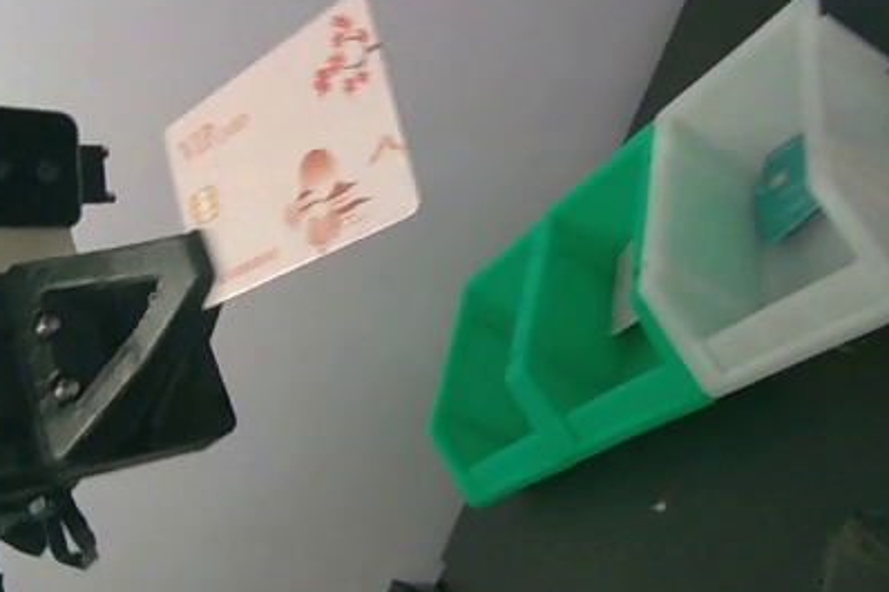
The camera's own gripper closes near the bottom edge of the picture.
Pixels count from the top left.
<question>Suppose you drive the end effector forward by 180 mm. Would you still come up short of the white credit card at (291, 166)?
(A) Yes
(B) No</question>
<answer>B</answer>
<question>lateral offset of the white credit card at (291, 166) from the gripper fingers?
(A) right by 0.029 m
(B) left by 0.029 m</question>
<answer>B</answer>
